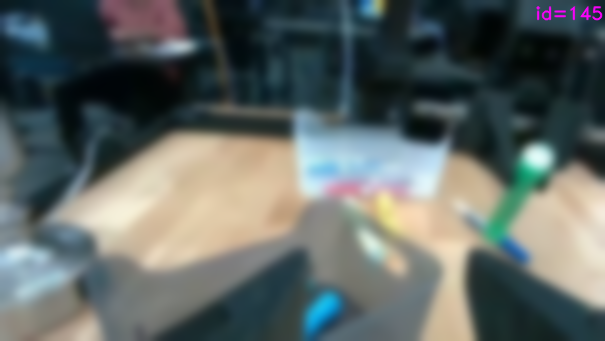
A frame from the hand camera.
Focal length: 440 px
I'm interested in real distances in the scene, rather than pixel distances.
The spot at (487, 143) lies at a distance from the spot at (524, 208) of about 25.3 cm.
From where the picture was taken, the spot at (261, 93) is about 352.8 cm away.
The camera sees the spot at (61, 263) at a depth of 35.1 cm.
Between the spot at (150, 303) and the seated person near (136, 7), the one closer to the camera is the spot at (150, 303).
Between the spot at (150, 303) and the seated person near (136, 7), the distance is 237.2 cm.
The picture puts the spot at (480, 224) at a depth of 47.5 cm.
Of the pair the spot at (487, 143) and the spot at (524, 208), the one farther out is the spot at (524, 208).
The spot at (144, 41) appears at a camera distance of 215.0 cm.
